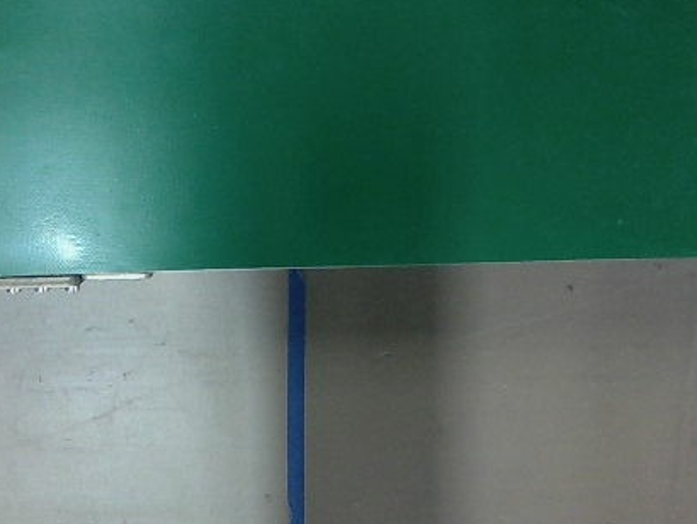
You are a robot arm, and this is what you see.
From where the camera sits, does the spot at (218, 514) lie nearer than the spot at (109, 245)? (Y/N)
N.

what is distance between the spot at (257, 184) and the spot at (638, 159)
18.3 centimetres.

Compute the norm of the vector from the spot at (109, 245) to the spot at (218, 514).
19.9 centimetres.

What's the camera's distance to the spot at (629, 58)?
38.3 centimetres.

